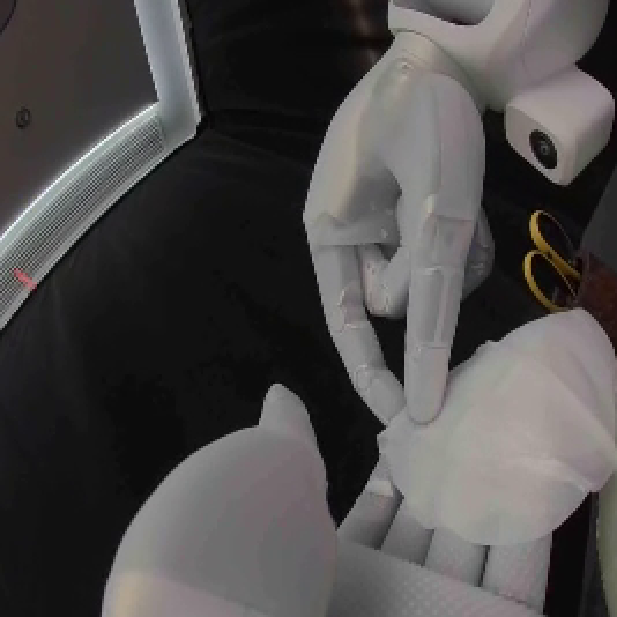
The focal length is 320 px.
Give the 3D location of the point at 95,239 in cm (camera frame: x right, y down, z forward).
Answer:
(-85.3, -26.7, 112.2)

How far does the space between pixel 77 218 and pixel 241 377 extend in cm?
101.0

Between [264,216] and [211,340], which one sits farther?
[264,216]

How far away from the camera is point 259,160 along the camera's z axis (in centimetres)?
126.4

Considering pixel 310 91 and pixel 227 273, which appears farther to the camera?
pixel 310 91

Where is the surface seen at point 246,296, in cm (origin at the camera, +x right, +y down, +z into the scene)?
(-17.1, -2.8, 86.7)

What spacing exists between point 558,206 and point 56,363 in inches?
63.83

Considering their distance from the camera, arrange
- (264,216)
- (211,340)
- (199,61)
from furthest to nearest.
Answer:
(199,61) > (264,216) > (211,340)

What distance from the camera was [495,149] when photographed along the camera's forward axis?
0.903 m

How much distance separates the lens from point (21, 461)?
0.632 m

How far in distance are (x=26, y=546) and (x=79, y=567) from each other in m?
0.209

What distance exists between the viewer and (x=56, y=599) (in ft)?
1.466

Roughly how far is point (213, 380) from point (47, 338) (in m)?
0.683

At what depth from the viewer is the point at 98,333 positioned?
851 millimetres

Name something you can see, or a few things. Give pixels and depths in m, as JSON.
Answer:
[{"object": "scissors", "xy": [551, 264], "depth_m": 0.293}]

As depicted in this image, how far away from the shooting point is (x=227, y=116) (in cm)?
143.9

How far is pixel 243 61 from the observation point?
4.082ft

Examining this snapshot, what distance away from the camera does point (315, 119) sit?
122.8cm
